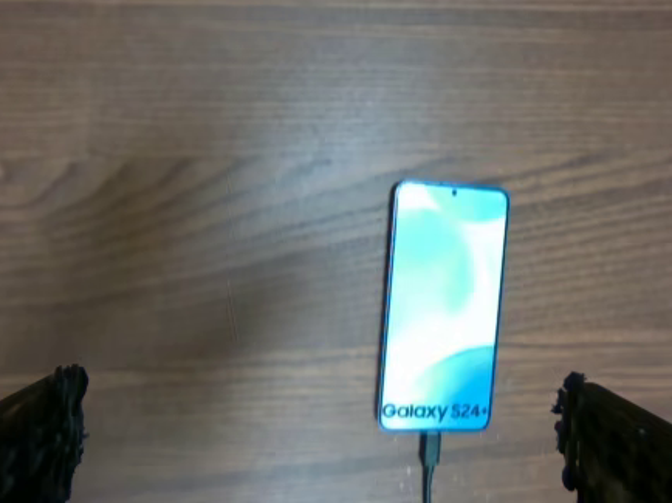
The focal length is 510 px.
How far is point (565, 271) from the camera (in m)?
0.337
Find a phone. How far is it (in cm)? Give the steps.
Position in the image: (446, 215)
Opposite edges: (434, 431), (452, 184)
Size in the image = sqrt((452 - 434)^2 + (431 - 184)^2) = 248 px
Actual size: about 15.7 cm
Depth = focal length * actual size / size in the image = 510 * 15.7 / 248 = 32.3 cm
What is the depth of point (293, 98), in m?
0.304
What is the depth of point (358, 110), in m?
0.310
